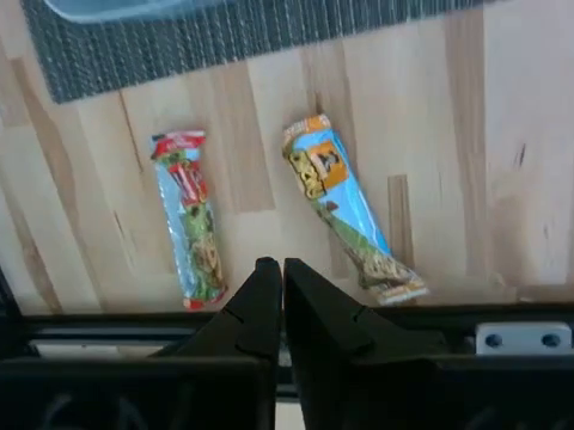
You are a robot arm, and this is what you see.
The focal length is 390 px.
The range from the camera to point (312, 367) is 0.078 m.
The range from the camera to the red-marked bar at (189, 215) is 0.258 m.
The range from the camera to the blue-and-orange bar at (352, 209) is 0.244 m.
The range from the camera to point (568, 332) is 0.242 m.
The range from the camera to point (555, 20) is 0.209 m.
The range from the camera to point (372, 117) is 0.240 m.
